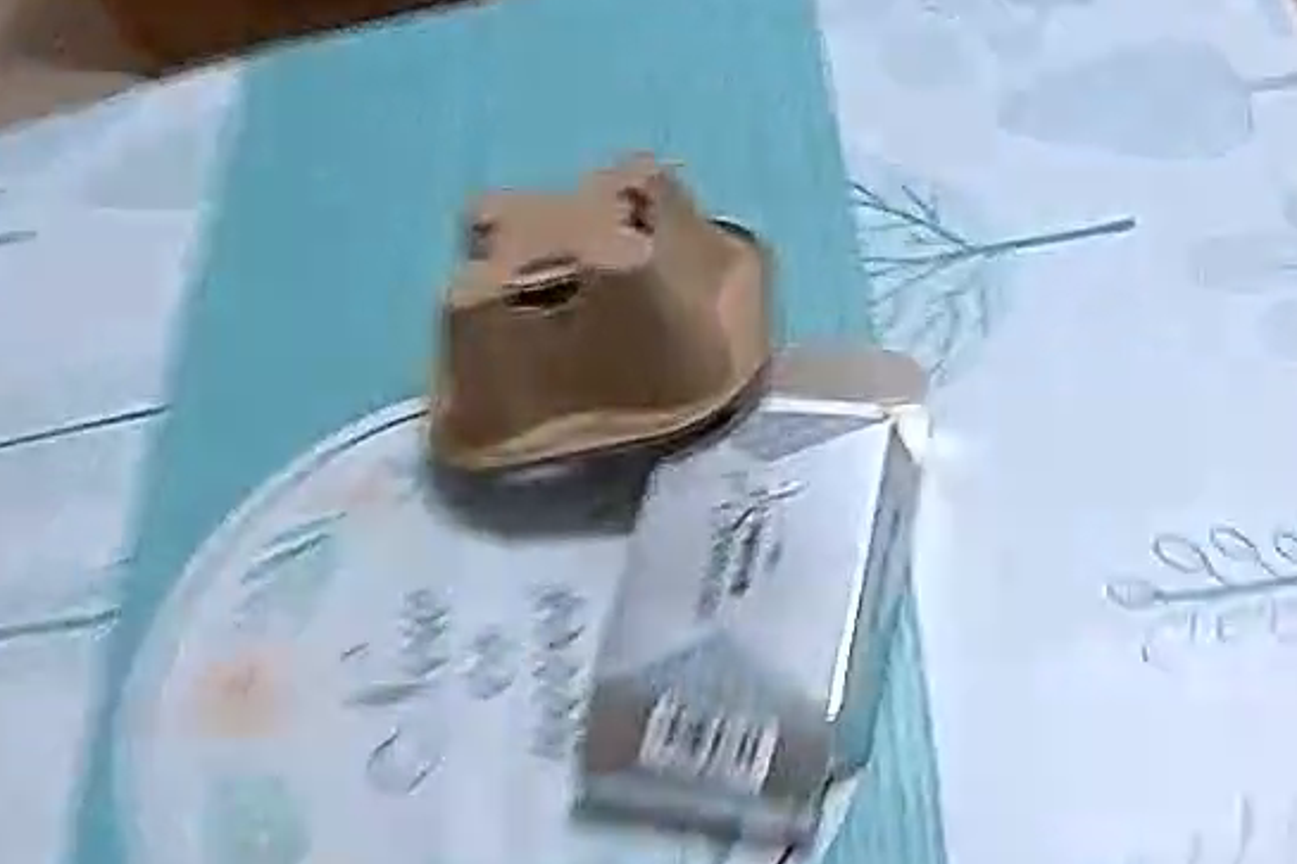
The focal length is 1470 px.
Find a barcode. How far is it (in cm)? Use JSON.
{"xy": [696, 741], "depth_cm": 33.8}
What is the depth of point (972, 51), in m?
0.474
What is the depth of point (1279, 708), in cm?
31.9
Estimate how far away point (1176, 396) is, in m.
0.375
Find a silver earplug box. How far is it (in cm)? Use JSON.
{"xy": [774, 536], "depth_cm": 35.9}
